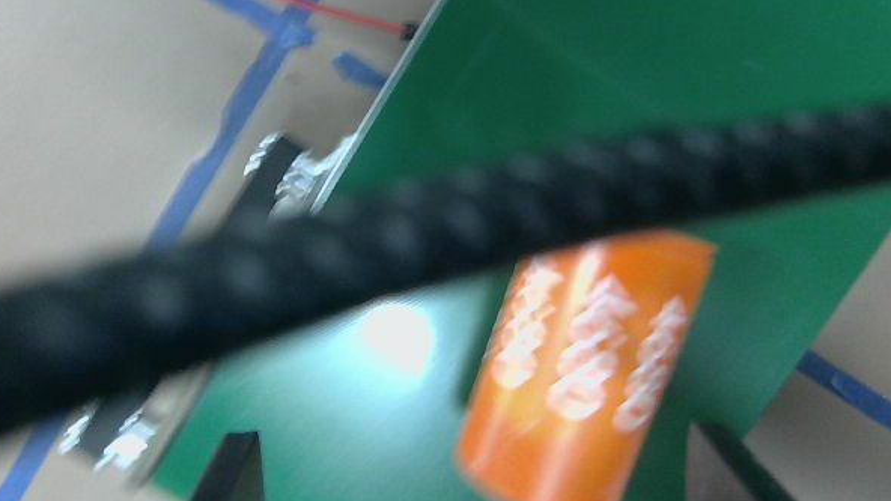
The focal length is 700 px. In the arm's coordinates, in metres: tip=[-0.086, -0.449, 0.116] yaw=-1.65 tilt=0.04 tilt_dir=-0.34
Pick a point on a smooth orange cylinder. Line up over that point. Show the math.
Smooth orange cylinder: pixel (596, 315)
Going straight down, the gripper lands at: (456, 371)
Error right in the image: about 0.035 m
Error up in the image: about 0.024 m
Image right, in the arm's axes = (cos(yaw), sin(yaw)) = (cos(-1.65), sin(-1.65)) = (-0.079, -0.997)
Image up, in the arm's axes = (-sin(yaw), cos(yaw)) = (0.997, -0.079)
Move = error right * image right + error up * image up = 0.035 * (-0.079, -0.997) + 0.024 * (0.997, -0.079) = (0.021, -0.037) m
New position = tip + move = (-0.086, -0.449) + (0.021, -0.037) = (-0.065, -0.486) m
Distance to move = sqrt(0.021^2 + (-0.037)^2) = 0.043 m
Lined up to begin with (within 0.02 m)? 0.043 >= 0.02, so no
